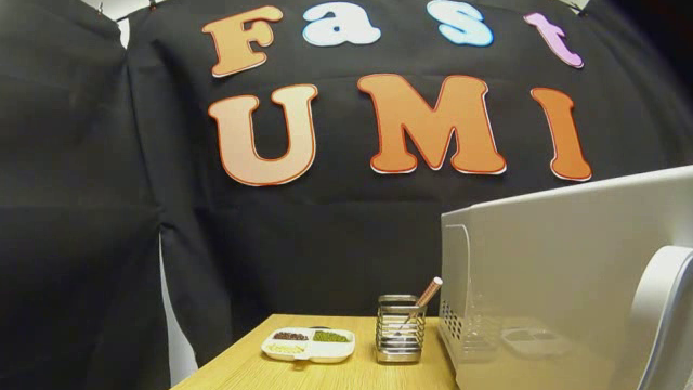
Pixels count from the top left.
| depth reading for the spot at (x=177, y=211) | 92.4 cm |
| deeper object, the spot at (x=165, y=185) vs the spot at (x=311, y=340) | The spot at (x=165, y=185) |
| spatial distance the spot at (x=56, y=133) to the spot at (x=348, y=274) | 83.1 cm |
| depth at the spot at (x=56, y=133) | 58.4 cm |
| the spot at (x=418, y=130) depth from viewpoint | 89.4 cm |
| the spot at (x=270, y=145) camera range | 91.4 cm |
